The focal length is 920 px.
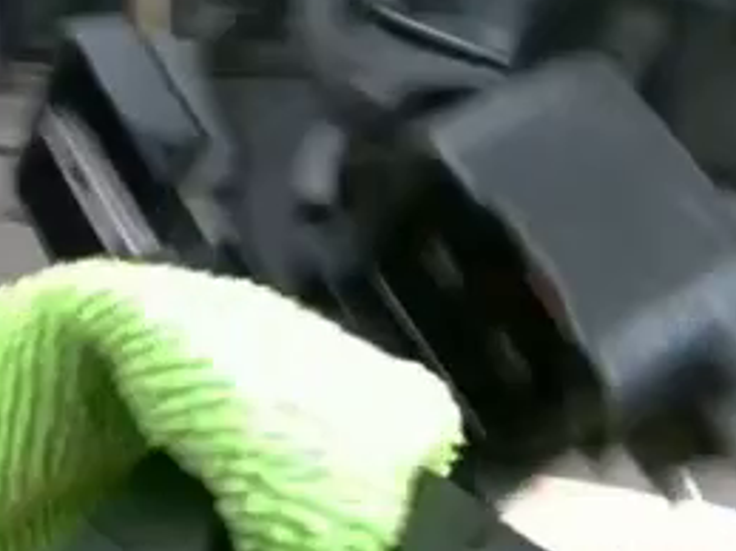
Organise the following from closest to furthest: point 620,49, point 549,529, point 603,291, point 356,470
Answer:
point 356,470, point 603,291, point 620,49, point 549,529

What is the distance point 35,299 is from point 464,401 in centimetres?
9.3

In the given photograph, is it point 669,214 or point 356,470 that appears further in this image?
point 669,214

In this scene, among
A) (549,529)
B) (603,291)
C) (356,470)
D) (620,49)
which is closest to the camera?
(356,470)

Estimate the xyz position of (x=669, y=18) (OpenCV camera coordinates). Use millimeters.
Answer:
(56, -49, 191)

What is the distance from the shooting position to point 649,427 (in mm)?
143

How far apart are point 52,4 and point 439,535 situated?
3.864 metres

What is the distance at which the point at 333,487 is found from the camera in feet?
0.255

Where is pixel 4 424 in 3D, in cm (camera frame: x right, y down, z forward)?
(-3.7, 1.5, 9.0)

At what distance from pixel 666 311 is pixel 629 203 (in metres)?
0.017

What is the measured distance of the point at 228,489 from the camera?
0.077m

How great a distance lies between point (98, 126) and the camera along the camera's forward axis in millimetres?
180

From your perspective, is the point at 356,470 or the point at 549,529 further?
the point at 549,529

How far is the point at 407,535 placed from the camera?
75 mm

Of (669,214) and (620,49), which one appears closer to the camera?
(669,214)

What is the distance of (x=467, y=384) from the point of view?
0.165m

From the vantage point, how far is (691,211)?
143 mm

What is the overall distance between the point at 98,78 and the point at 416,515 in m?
0.123

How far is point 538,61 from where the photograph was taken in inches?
7.89

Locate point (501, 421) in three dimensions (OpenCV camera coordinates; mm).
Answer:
(22, 25, 163)

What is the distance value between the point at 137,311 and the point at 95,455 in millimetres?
18

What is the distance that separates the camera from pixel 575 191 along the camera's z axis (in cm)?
14.1

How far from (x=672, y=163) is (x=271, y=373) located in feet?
0.279
